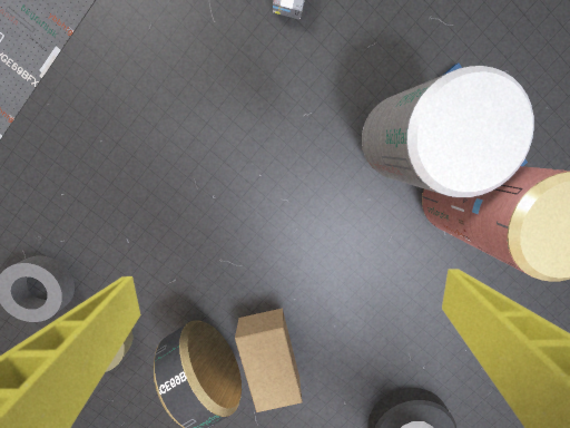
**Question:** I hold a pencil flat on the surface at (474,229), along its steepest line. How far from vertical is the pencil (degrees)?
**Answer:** 0 degrees

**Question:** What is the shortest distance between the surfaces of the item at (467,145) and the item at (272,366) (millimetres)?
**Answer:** 160 mm

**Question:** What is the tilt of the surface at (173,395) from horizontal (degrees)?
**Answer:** 21 degrees

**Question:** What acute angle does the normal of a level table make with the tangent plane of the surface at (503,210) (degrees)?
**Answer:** 0 degrees

